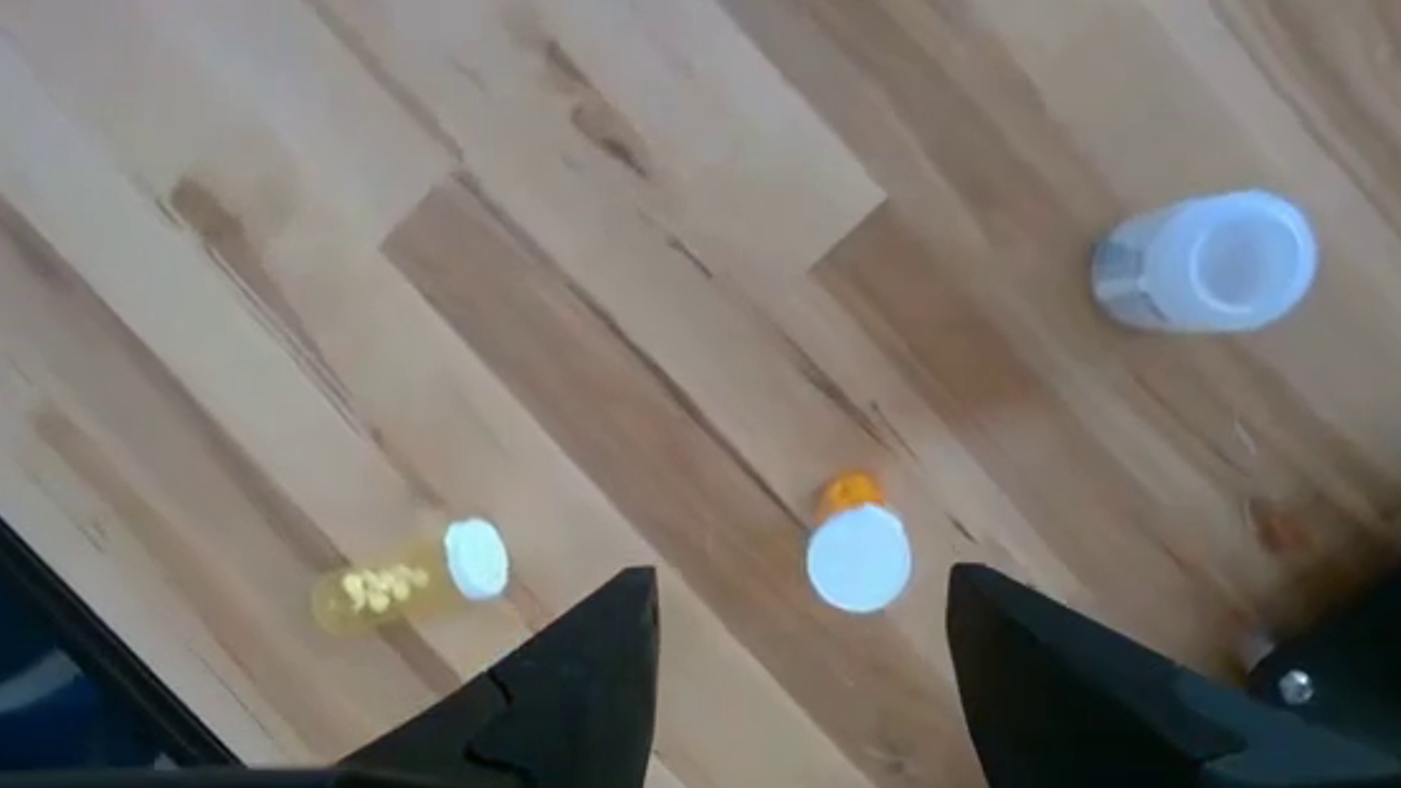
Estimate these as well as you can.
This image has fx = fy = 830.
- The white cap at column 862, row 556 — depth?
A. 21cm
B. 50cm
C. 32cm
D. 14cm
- A
